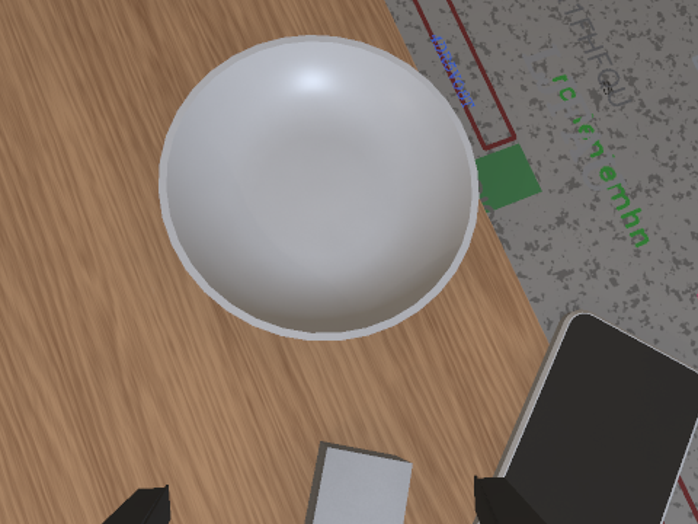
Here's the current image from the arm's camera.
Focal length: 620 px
The bowl seen at 319,188 is more remote from the camera than the block seen at 356,494 by 51 mm.
Comparing the surface at 611,25 and the surface at 98,398, the more distant object is the surface at 611,25.
From where the picture was taken, the surface at 48,331 is about 247 mm away.
The phone seen at 602,433 lies at roughly 258 mm from the camera.
The surface at 611,42 is at a depth of 309 mm.
The Euclidean distance from the bowl seen at 319,188 to the phone seen at 602,433 measures 157 mm.
distance from the surface at 98,398 to the surface at 611,25 is roughly 295 mm
The camera depth at the surface at 89,395 is 244 mm.
